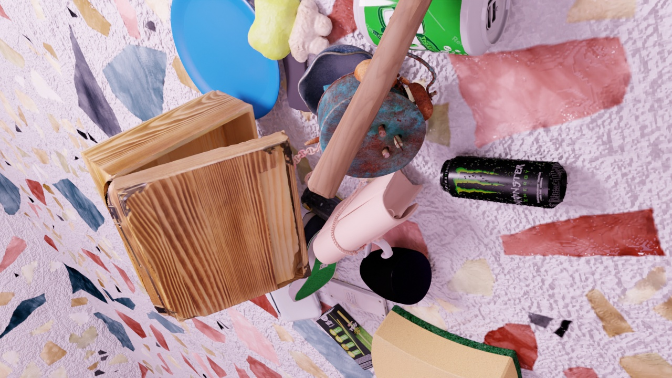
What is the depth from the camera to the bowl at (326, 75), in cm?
60.8
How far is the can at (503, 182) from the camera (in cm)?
56.8
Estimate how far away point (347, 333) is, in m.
1.000
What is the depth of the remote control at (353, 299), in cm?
92.9
